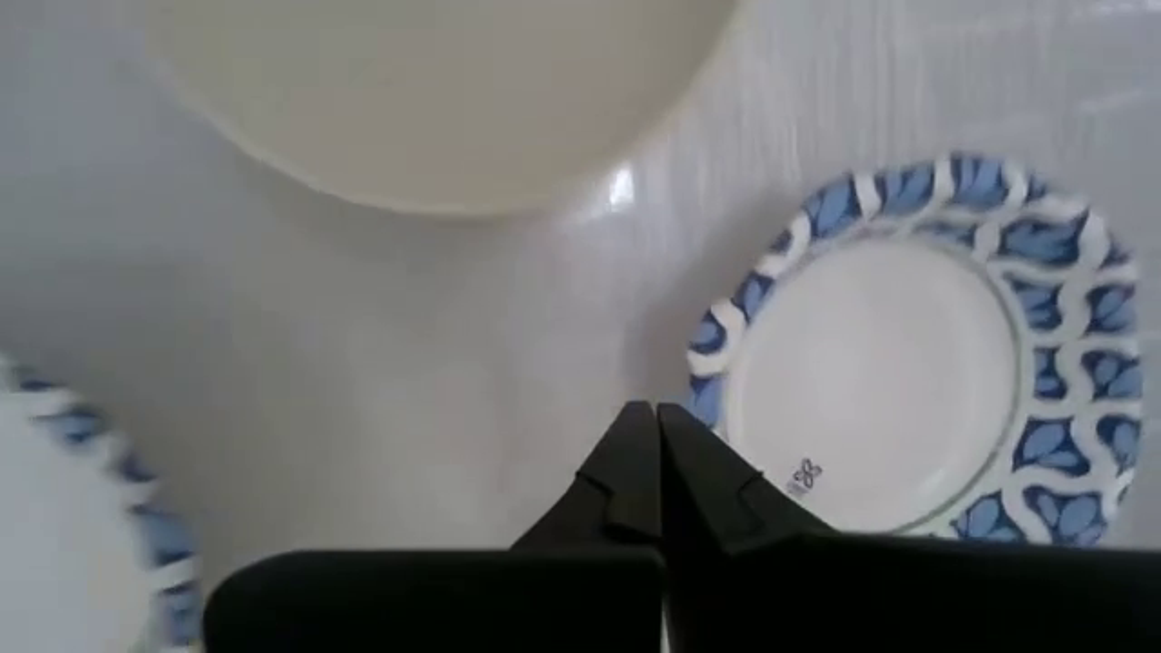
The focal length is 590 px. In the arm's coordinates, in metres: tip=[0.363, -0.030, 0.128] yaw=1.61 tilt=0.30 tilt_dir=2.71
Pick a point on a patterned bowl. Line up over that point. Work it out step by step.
Patterned bowl: pixel (917, 352)
Spot straight below the gripper: (578, 352)
Error right in the picture ≈ 0.140 m
Error up in the picture ≈ -0.001 m
Picture right, in the arm's axes = (cos(yaw), sin(yaw)) = (cos(1.61), sin(1.61)) = (-0.039, 0.999)
Picture up, in the arm's axes = (-sin(yaw), cos(yaw)) = (-0.999, -0.039)
Move = error right · picture right + error up · picture up = 0.140 · (-0.039, 0.999) + (-0.001) · (-0.999, -0.039) = (-0.004, 0.140) m
New position = tip + move = (0.363, -0.030) + (-0.004, 0.140) = (0.359, 0.110) m
Distance to move = √((-0.004)² + 0.140²) = 0.140 m
Lined up before moving (within 0.02 m)? 0.140 ≥ 0.02, so no
